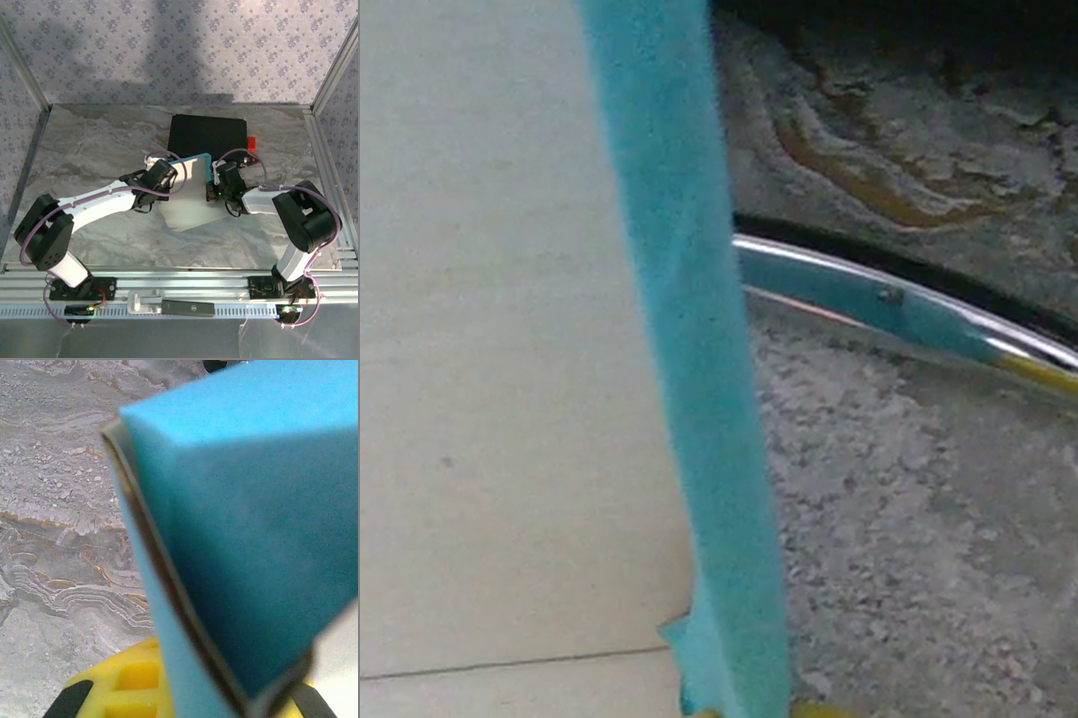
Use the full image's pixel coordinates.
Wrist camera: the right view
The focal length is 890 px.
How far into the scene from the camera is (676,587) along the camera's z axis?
108 millimetres

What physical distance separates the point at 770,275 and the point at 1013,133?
0.039 meters

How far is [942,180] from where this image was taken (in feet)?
0.394

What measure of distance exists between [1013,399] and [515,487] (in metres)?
0.064

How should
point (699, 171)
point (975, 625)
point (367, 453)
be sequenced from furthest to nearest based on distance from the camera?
point (367, 453) → point (975, 625) → point (699, 171)

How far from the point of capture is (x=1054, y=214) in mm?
114

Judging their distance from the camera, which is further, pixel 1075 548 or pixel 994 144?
pixel 994 144

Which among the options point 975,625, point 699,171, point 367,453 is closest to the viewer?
point 699,171

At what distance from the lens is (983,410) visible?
0.353 feet

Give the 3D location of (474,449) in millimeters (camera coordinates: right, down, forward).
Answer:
(-32, 12, 117)

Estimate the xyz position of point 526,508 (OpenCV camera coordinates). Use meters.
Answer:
(-0.025, 0.019, 0.115)

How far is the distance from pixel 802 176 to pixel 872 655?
2.58 inches

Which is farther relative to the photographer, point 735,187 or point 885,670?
point 735,187

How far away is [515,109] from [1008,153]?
0.213 feet

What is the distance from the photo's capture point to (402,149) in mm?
120

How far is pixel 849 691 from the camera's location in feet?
0.329

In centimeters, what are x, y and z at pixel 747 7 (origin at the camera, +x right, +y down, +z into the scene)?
(0.4, -4.9, 12.8)

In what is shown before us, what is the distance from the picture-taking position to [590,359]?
4.57 inches

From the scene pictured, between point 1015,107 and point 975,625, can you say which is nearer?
point 975,625

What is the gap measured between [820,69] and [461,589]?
88 mm

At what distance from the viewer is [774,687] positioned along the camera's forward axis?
2.50 inches

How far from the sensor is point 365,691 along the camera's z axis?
11.4cm

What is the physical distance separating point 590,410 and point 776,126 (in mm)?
49
